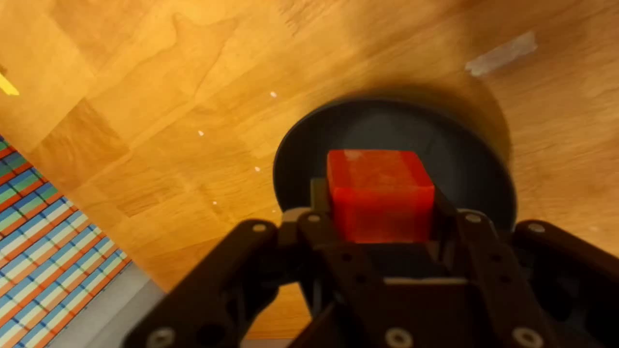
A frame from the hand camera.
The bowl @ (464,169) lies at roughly 274 millimeters from the camera.
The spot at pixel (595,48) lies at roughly 211 millimeters from the camera.
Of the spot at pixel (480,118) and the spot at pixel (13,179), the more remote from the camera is the spot at pixel (13,179).
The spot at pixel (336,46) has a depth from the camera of 265 millimeters.
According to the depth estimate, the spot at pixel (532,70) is 230 millimeters from the camera.
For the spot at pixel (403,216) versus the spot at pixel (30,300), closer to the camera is the spot at pixel (403,216).
